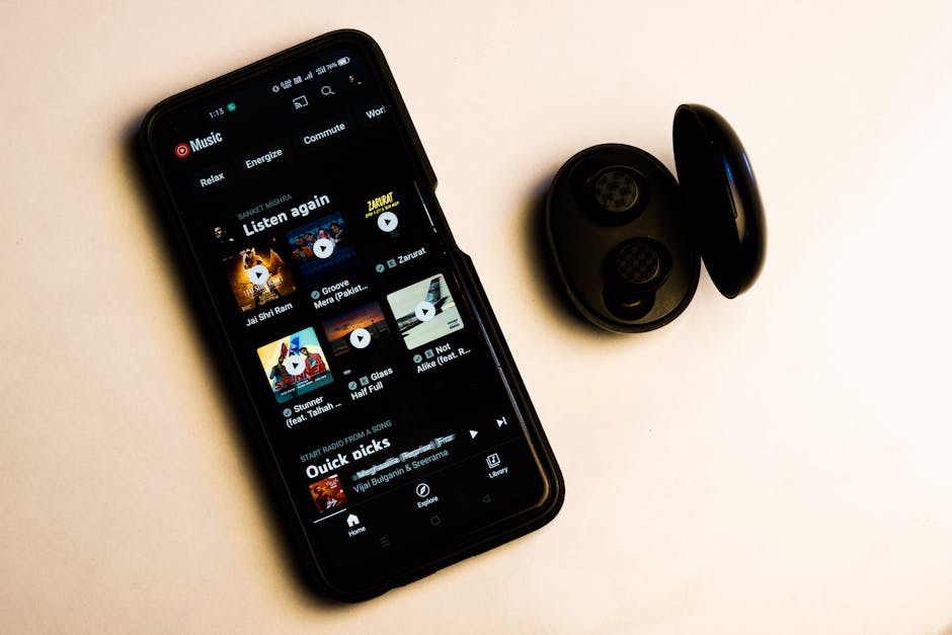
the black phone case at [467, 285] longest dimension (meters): 0.165
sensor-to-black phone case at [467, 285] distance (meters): 0.350
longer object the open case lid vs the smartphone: smartphone
